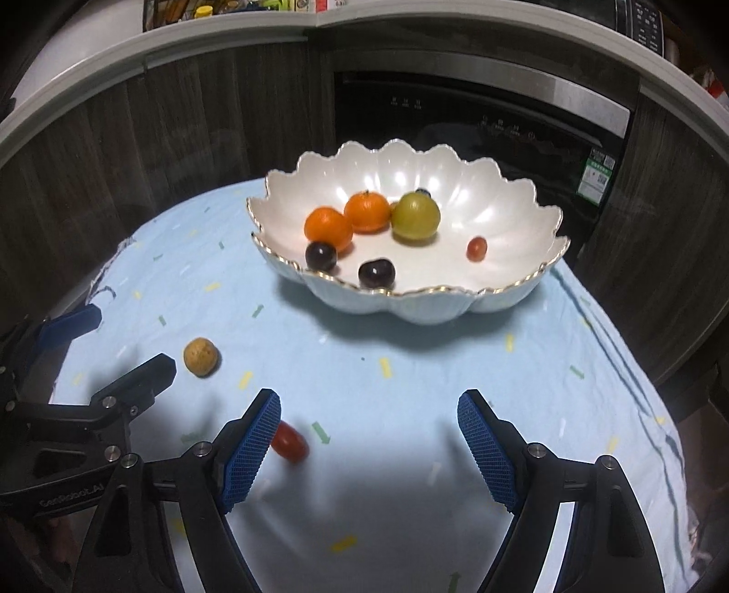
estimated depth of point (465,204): 0.295 metres
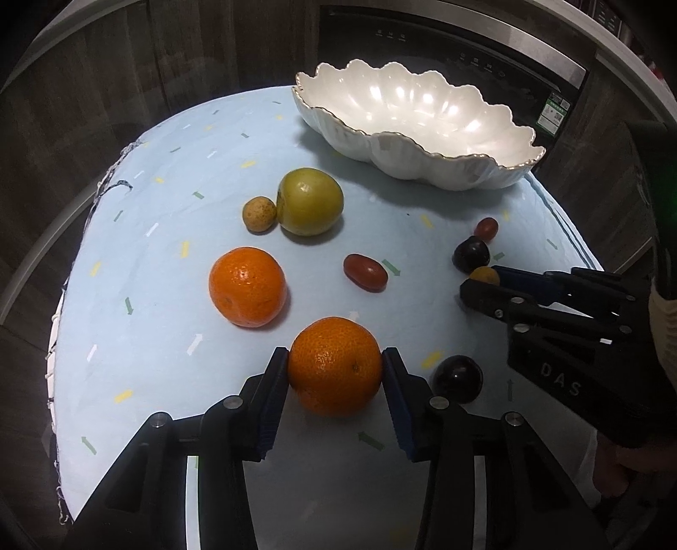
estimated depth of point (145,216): 0.187 metres
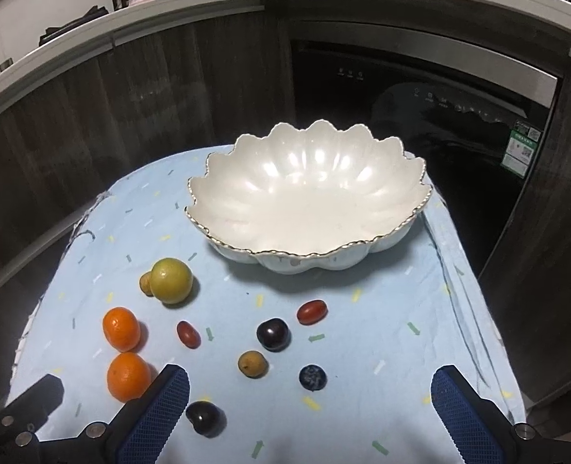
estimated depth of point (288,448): 0.182 metres
